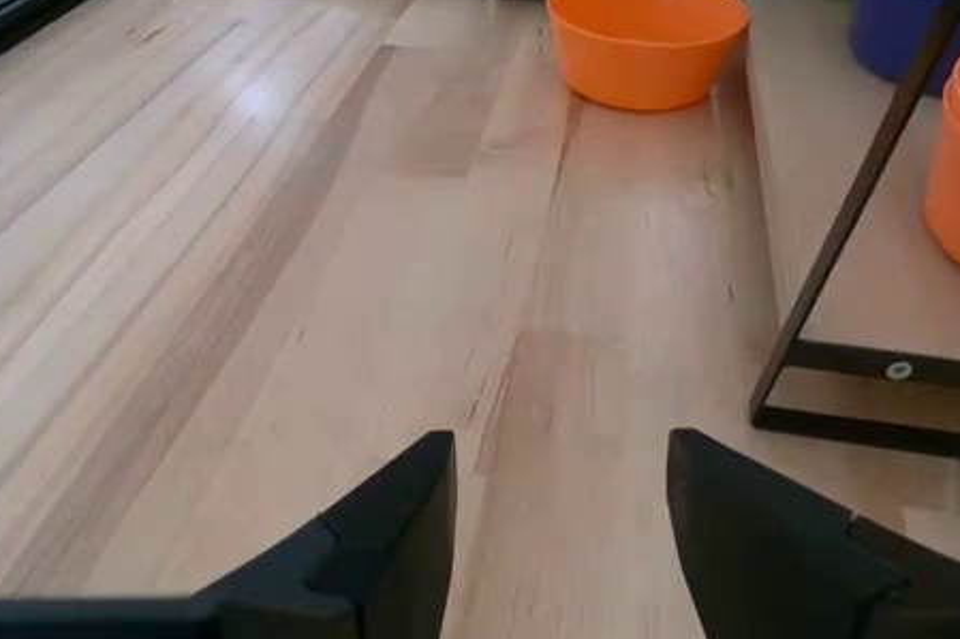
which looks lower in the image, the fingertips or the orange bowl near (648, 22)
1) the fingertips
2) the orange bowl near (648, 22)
1
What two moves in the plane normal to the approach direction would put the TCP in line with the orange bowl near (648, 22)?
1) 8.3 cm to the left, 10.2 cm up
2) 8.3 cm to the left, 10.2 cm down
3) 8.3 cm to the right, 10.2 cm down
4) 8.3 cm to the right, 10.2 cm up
4
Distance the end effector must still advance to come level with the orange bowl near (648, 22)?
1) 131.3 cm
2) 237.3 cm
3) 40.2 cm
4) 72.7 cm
3
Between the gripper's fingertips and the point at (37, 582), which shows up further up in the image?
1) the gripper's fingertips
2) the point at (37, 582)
1
